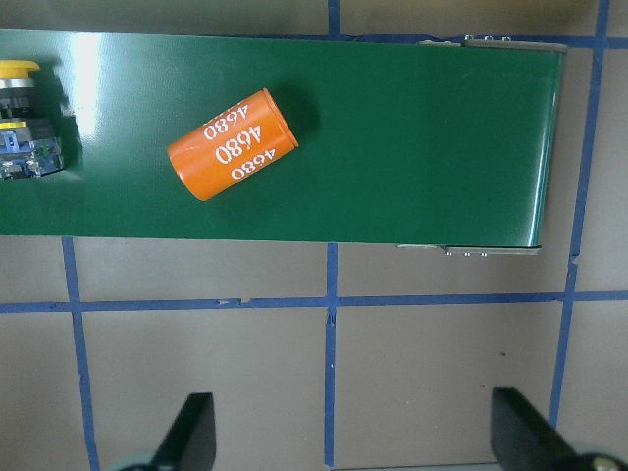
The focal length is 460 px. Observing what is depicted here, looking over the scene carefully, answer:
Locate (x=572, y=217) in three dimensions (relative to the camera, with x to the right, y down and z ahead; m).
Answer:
(0.247, -0.018, 0.438)

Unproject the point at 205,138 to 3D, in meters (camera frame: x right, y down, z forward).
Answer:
(-0.075, -0.066, 0.310)

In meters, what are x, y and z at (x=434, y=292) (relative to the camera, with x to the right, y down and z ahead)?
(0.116, 0.056, 0.450)

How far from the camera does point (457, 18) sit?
394 mm

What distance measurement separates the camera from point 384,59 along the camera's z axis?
334mm

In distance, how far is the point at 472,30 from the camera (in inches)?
15.62

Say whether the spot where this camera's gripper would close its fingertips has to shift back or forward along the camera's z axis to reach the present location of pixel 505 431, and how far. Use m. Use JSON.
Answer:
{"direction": "back", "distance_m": 0.026}

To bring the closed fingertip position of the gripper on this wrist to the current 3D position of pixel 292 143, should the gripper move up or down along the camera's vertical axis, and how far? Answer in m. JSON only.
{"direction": "up", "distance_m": 0.120}

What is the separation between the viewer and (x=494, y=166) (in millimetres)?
356

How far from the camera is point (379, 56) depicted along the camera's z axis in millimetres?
334

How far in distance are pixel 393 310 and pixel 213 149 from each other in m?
0.244

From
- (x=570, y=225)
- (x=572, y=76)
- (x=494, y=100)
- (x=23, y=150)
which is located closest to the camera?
(x=23, y=150)

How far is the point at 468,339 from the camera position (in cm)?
46.3

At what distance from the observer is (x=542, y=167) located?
35.9cm

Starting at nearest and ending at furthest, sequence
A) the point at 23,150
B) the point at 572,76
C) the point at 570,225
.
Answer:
the point at 23,150, the point at 572,76, the point at 570,225

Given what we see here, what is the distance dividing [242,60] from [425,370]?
342 millimetres

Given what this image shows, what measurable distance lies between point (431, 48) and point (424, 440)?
388 millimetres

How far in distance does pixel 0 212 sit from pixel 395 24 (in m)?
0.352

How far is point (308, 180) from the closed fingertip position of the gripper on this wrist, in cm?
21.7

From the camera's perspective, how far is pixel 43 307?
435 mm

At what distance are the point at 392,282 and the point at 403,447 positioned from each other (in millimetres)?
188

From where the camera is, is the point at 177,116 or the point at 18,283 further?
the point at 18,283

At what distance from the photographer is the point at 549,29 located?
39.9 centimetres

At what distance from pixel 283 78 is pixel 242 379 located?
29.3 cm

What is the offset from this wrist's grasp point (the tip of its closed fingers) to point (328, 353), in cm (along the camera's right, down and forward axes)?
(0.0, 6.1, 29.9)

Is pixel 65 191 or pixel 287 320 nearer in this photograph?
pixel 65 191

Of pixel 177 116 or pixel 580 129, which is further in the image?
pixel 580 129
